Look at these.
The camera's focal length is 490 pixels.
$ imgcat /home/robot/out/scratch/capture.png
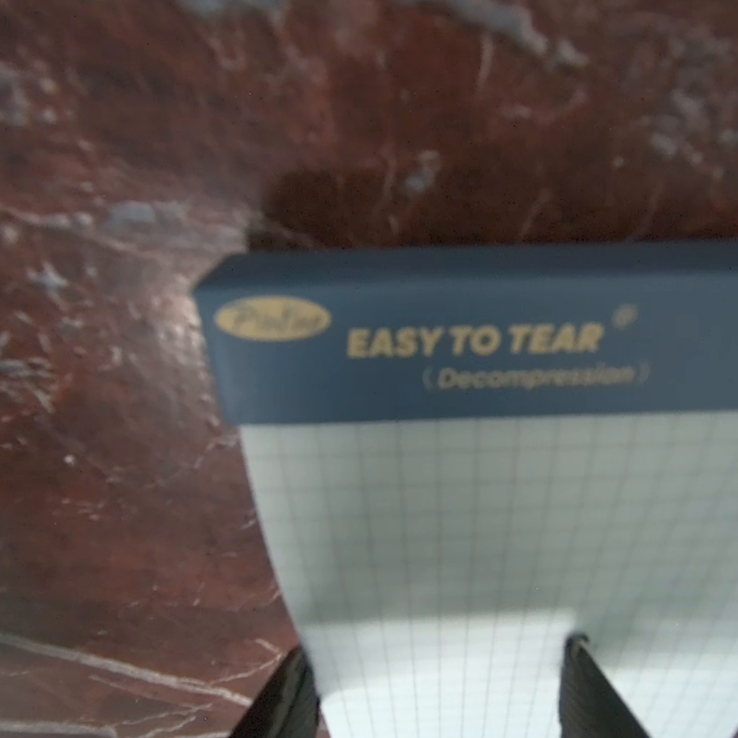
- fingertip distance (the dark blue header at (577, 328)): 7.3 cm
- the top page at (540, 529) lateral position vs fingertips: 1.6 cm right
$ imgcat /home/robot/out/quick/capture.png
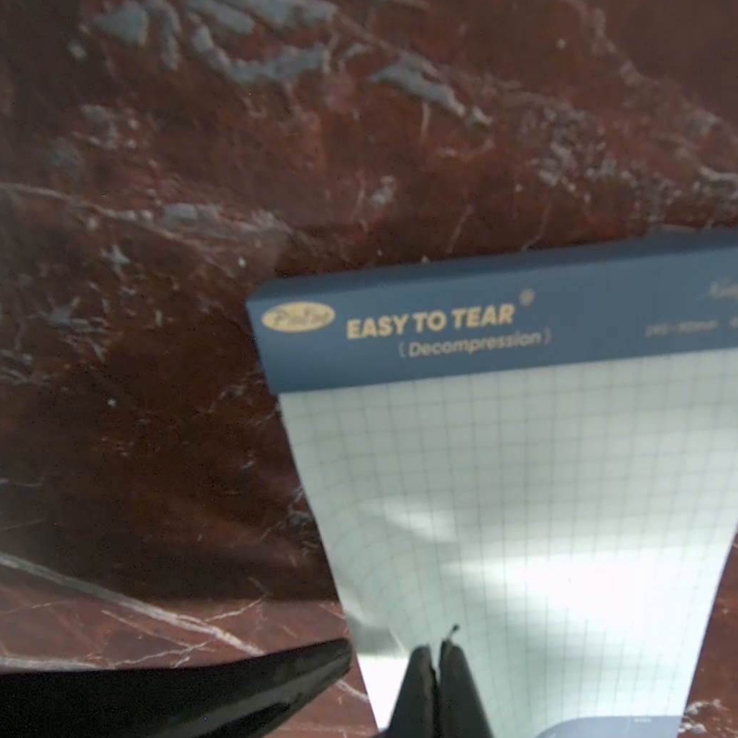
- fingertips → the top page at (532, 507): 4.0 cm
